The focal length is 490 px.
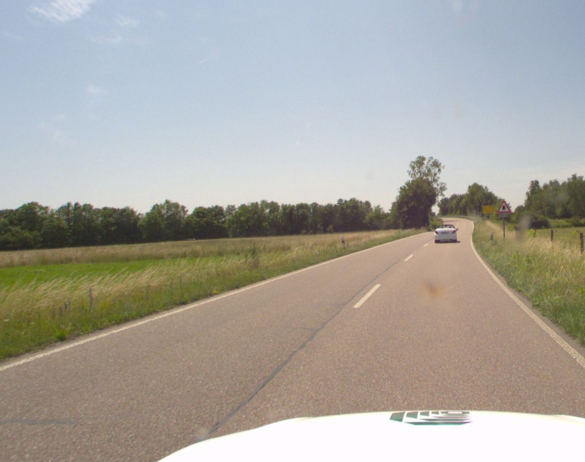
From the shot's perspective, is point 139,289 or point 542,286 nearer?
point 542,286

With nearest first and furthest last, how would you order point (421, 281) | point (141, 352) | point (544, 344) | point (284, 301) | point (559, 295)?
1. point (544, 344)
2. point (141, 352)
3. point (559, 295)
4. point (284, 301)
5. point (421, 281)

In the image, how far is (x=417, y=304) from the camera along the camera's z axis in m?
9.25

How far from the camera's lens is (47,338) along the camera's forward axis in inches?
307

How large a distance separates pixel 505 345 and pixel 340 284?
7582mm

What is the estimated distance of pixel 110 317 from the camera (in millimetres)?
9260

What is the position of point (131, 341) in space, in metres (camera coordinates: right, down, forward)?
(-2.07, 1.50, 7.57)

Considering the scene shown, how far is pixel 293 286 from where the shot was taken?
13322 mm

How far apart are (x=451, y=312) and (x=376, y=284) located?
4.58m

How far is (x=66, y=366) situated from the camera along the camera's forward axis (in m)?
6.39

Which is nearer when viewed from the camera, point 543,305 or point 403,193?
point 543,305

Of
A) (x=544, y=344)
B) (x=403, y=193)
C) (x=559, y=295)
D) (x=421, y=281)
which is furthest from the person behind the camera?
(x=403, y=193)

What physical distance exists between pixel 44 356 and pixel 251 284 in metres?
7.40

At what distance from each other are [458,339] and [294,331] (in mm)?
2464

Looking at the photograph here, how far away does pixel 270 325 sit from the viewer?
8122 millimetres

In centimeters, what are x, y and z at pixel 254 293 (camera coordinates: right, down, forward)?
(-74, 146, 1213)

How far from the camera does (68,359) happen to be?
22.1 ft

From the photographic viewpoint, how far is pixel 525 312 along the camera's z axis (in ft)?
25.4

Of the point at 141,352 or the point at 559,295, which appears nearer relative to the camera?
the point at 141,352

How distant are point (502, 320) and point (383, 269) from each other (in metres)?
9.93

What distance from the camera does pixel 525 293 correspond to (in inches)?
381

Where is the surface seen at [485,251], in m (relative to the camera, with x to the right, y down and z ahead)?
(8.55, 0.93, 20.37)

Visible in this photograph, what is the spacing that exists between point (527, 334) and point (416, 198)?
232 feet
